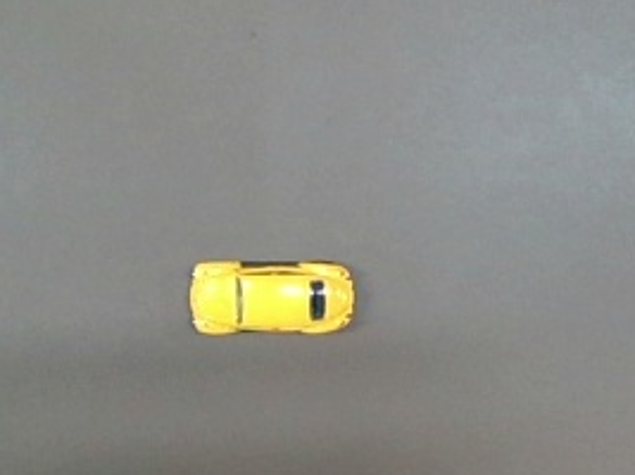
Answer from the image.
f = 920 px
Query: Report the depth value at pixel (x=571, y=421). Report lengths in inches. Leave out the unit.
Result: 23.1
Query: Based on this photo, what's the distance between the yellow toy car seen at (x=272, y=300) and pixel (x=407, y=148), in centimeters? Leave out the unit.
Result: 13.1
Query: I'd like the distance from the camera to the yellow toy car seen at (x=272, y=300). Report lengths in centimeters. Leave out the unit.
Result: 58.6
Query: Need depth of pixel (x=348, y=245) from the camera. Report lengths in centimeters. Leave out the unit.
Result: 61.0
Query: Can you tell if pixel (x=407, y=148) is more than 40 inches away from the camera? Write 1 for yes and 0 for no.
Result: 0
